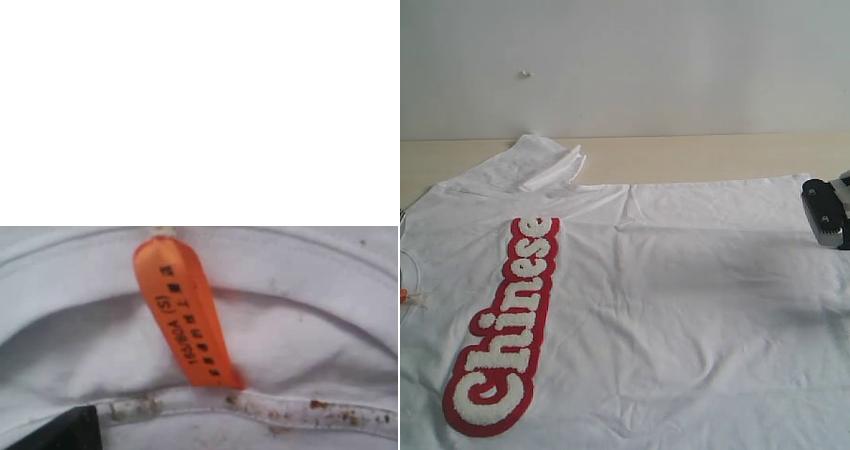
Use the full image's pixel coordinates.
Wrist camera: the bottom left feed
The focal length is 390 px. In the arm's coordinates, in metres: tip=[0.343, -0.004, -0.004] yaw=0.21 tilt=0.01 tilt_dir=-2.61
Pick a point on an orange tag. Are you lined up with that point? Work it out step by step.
Orange tag: pixel (186, 316)
Where the gripper would land: (258, 415)
Gap right in the picture ≈ -0.021 m
Gap up in the picture ≈ 0.037 m
Picture right, in the arm's axes = (cos(yaw), sin(yaw)) = (cos(0.21), sin(0.21)) = (0.978, 0.208)
Picture up, in the arm's axes = (-sin(yaw), cos(yaw)) = (-0.208, 0.978)
Move = gap right * picture right + gap up * picture up = -0.021 * (0.978, 0.208) + 0.037 * (-0.208, 0.978) = (-0.028, 0.032) m
Goal = tip + move = (0.343, -0.004) + (-0.028, 0.032) = (0.315, 0.028) m
Distance to move = sqrt((-0.028)^2 + 0.032^2) = 0.043 m
Lined up (within 0.02 m)? 0.043 >= 0.02, so no
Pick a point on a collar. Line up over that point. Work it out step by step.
Collar: pixel (334, 427)
Where the gripper would land: (258, 415)
Gap right in the picture ≈ 0.025 m
Gap up in the picture ≈ -0.004 m
Picture right, in the arm's axes = (cos(yaw), sin(yaw)) = (cos(0.21), sin(0.21)) = (0.978, 0.208)
Picture up, in the arm's axes = (-sin(yaw), cos(yaw)) = (-0.208, 0.978)
Move = gap right * picture right + gap up * picture up = 0.025 * (0.978, 0.208) + (-0.004) * (-0.208, 0.978) = (0.025, 0.001) m
Goal = tip + move = (0.343, -0.004) + (0.025, 0.001) = (0.368, -0.003) m
Distance to move = sqrt(0.025^2 + 0.001^2) = 0.025 m
Lined up already (within 0.02 m)? 0.025 >= 0.02, so no
